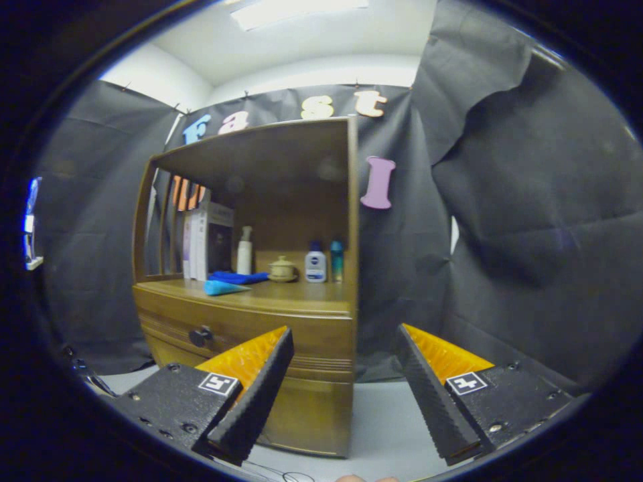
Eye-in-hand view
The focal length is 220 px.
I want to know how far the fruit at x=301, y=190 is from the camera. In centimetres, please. I can't spot any fruit.
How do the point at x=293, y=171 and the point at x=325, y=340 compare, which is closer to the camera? Looks like the point at x=325, y=340.
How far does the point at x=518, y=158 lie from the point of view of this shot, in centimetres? Looks like 32.9 cm.
